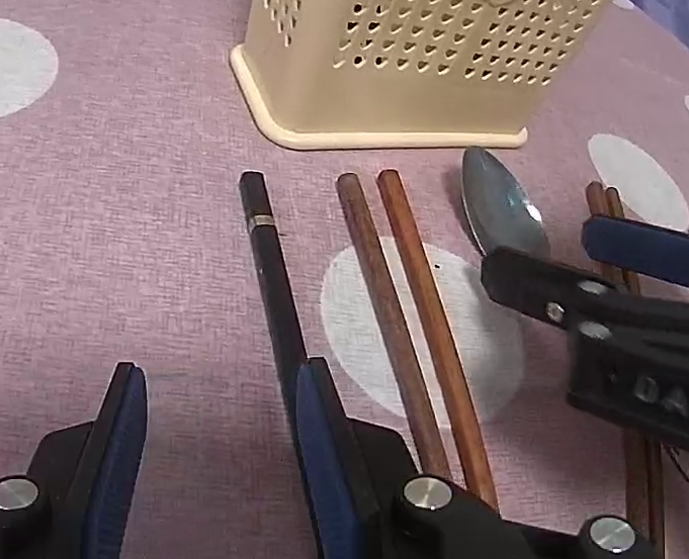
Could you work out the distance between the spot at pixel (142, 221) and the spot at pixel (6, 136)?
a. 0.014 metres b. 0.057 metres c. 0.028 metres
b
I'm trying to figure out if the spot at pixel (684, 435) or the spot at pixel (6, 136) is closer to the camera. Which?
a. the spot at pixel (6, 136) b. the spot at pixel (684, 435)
b
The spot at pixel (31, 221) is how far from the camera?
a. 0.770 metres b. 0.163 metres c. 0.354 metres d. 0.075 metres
b
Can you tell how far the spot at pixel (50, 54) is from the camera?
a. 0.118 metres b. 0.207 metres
b
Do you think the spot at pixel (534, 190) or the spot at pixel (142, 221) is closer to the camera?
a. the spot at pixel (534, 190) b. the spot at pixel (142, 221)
b
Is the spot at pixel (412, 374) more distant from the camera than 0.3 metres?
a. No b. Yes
a
